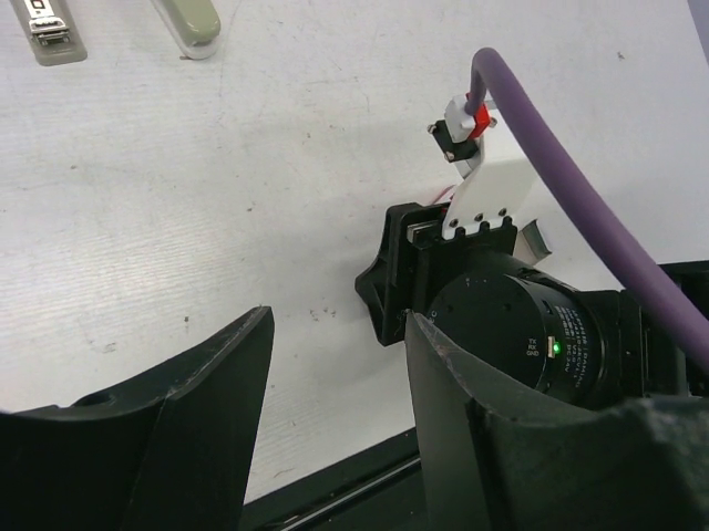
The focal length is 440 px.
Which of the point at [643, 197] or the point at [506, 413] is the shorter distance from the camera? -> point at [506, 413]
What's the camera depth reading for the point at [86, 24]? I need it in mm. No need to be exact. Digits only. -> 321
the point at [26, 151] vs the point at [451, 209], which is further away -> point at [26, 151]
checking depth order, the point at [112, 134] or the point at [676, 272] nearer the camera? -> point at [676, 272]
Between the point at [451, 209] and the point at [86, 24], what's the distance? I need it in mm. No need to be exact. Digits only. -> 303
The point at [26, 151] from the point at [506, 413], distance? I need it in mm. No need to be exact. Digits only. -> 352
